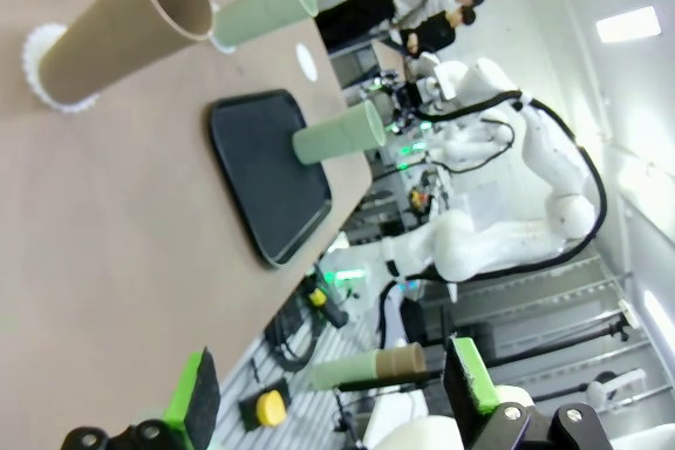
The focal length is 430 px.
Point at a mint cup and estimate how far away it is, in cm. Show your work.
Position in the image: (353, 131)
Edges: (298, 157), (380, 119)
Span in the image = √((380 − 298)² + (157 − 119)²) = 90 px
Physical span ≈ 16.9 cm
Depth = focal length × physical span ÷ span in the image = 430 × 16.9 ÷ 90 = 80.7 cm
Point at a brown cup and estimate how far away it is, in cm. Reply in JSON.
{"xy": [152, 13], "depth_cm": 27.0}
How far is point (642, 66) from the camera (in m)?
2.320
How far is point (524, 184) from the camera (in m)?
4.042
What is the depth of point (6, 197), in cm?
28.7
